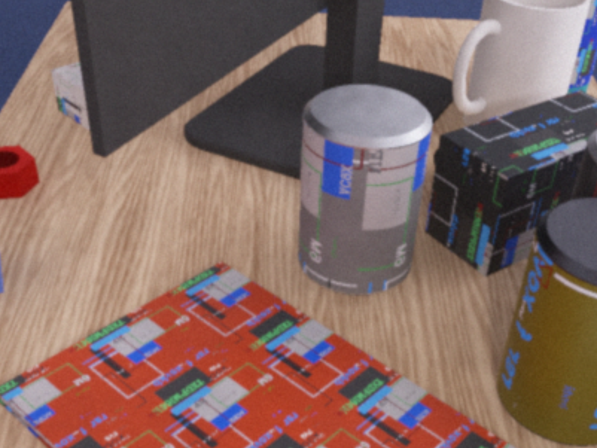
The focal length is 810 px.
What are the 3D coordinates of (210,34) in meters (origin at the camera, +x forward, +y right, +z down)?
(0.493, -0.051, -0.110)

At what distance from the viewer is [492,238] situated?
0.506 metres

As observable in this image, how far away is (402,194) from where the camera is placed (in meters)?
0.464

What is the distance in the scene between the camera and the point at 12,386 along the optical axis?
0.419 meters

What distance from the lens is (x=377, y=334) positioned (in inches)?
18.66

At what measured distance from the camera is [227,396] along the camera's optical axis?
1.368 ft

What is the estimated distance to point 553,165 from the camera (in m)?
0.502

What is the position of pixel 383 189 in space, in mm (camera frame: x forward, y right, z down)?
(456, 48, -19)

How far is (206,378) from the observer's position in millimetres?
427

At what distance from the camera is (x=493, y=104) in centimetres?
66.2

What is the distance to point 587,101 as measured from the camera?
22.34 inches
